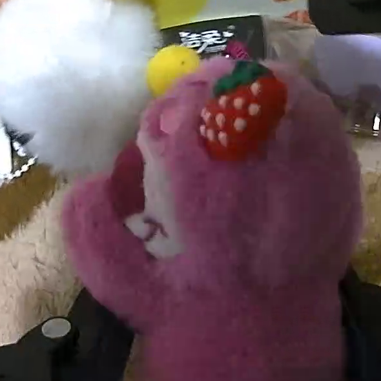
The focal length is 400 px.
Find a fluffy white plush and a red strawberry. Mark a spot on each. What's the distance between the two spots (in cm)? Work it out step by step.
Fluffy white plush: pixel (69, 76), depth ≈ 9.6 cm
Red strawberry: pixel (242, 115), depth ≈ 6.9 cm
Difference in the image plane ≈ 4.5 cm
Depth difference = 9.6 - 6.9 = 2.7 cm
Straight-line distance = √(difference in the image plane² + depth difference²) = √(4.5² + 2.7²) = 5.2 cm
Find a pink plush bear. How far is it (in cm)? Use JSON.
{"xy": [231, 244], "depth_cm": 7.4}
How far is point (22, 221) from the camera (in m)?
0.127
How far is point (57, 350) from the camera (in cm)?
6.9
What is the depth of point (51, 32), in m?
0.094
